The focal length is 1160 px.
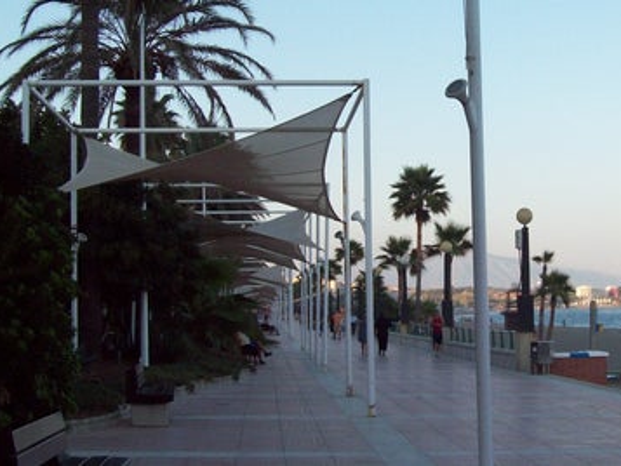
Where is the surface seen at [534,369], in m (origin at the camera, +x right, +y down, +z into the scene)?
(4.84, 2.95, 24.76)

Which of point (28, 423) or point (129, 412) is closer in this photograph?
point (28, 423)

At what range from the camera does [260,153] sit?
14806 millimetres

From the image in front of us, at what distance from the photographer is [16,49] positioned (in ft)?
74.7

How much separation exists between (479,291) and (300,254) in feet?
66.8

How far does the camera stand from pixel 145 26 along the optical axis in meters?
21.0

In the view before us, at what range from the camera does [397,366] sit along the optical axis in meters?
30.4

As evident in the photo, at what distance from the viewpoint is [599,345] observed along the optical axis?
6794cm

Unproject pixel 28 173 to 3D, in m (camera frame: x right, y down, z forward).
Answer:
(-1.87, -0.40, 7.91)

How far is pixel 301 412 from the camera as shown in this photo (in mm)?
16331

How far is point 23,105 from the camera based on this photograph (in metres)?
14.3

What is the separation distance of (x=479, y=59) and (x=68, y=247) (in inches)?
129

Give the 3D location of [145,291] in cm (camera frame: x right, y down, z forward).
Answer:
(-271, 96, 1940)

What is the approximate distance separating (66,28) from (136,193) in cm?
440

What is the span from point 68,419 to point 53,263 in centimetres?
636

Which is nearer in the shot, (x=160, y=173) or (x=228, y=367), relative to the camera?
(x=160, y=173)

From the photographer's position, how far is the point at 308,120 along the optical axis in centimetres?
1435

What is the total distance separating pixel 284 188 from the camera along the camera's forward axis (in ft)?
56.7

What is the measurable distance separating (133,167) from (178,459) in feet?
17.6

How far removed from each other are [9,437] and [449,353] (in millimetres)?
29731

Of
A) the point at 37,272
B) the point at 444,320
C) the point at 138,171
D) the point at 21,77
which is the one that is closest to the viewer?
the point at 37,272

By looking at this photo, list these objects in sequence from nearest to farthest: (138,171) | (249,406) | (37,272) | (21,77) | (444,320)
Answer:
(37,272) < (138,171) < (249,406) < (21,77) < (444,320)

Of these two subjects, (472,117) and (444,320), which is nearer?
(472,117)
